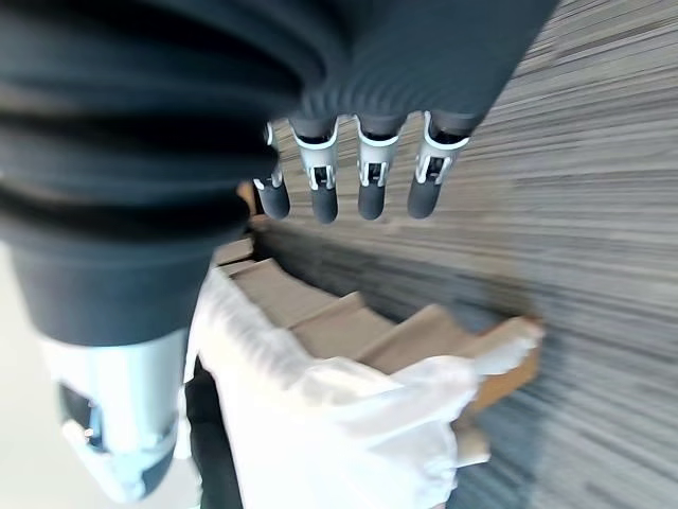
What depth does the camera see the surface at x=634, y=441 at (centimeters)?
The surface at x=634, y=441 sits about 58.4 cm away.
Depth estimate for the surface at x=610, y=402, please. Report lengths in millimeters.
It's about 607 mm away.
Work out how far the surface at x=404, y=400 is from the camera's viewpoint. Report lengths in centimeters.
Maybe 49.1 cm.
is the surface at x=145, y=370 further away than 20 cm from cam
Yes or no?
no
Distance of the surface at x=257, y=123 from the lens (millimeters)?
I'd say 75 mm.
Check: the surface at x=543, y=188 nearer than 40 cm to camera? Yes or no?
no
